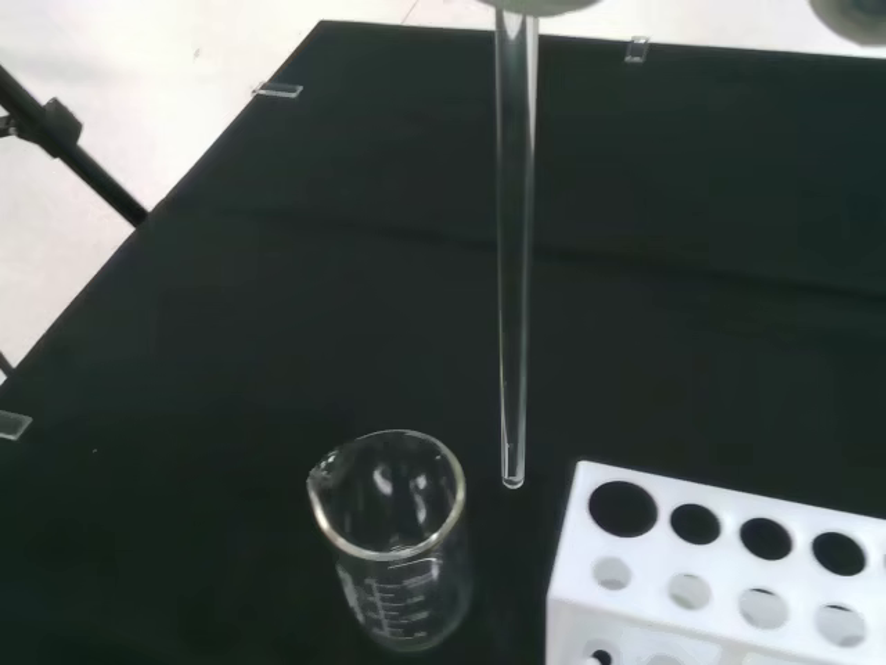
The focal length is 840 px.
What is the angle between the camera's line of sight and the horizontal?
44°

